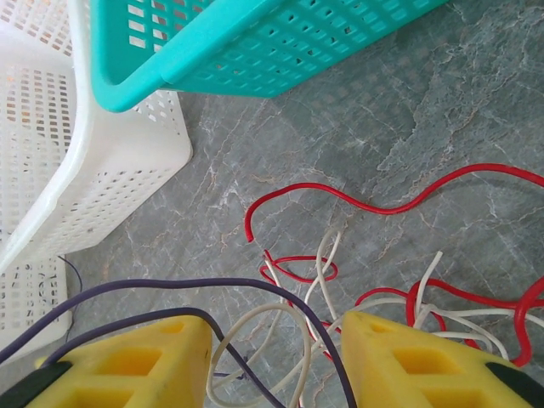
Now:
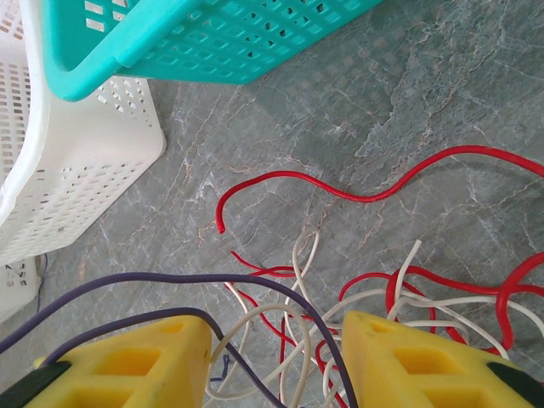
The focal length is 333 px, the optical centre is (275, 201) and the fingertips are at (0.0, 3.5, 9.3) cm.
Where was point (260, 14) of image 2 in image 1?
[292, 35]
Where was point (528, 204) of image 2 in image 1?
out of view
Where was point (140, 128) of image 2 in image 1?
[169, 136]
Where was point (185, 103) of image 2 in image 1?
[213, 113]
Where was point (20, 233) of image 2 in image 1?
[54, 232]
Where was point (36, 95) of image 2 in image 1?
[81, 105]
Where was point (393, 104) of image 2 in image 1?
[415, 120]
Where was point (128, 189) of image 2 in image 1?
[154, 193]
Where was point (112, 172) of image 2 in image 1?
[141, 178]
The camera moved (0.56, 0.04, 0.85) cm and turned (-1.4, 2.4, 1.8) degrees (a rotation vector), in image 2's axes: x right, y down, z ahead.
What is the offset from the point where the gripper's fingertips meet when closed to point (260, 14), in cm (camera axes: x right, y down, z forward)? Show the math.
Match in image 1: (292, 35)
Lens distortion: small
With the camera's turn undone = (292, 35) rotated by (1.4, -2.4, -1.8) degrees = (273, 25)
Disparity in x = 273 − 260 = 13 px
Pixels from centre = 273 − 275 = -2 px
Depth = (focal length × move right − pixels from centre × move ahead) / disparity = (333 × 0.56 − (-2) × 0.85) / 13 = (186.48 − (-1.7)) / 13 = 188.18 / 13 = 14.5 cm
Right of the camera = (x − centre x) × depth / focal length = (260 − 275) × 14.5 / 333 = -0.7 cm
Down from the camera = (y − centre y) × depth / focal length = (14 − 201) × 14.5 / 333 = -8.1 cm
Offset = (right, down, depth) − fingertips = (-0.7, -8.1, 14.5) − (0.0, 3.5, 9.3) = (-0.7, -11.6, 5.2) cm
Would the fingertips close on that exact spot? no
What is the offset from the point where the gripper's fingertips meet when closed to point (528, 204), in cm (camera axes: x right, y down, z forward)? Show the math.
Match in image 1: out of view, so can't triangulate
Estimated depth ≈ 13.0 cm
Right of the camera = (x − centre x) × depth / focal length = (528 − 275) × 13.0 / 333 = 9.9 cm
Down from the camera = (y − centre y) × depth / focal length = (204 − 201) × 13.0 / 333 = 0.1 cm
Offset = (right, down, depth) − fingertips = (9.9, 0.1, 13.0) − (0.0, 3.5, 9.3) = (9.9, -3.4, 3.7) cm
Would the fingertips close on that exact spot? no
